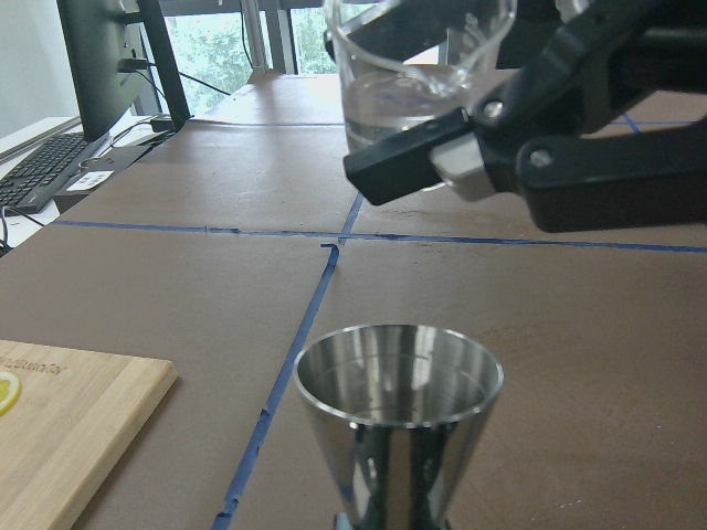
**Which is closer to the camera if you compare the point at (281, 255) and the point at (683, 434)?
(a) the point at (683, 434) (b) the point at (281, 255)**
(a) the point at (683, 434)

**Estimate how far from the lens the point at (526, 351) is.
(a) 20.5 cm (b) 10.1 cm (c) 41.8 cm (d) 85.2 cm**
(c) 41.8 cm

**Check whether the distance from the camera to the point at (185, 222) exceeds 90 cm.
(a) Yes (b) No**
(b) No

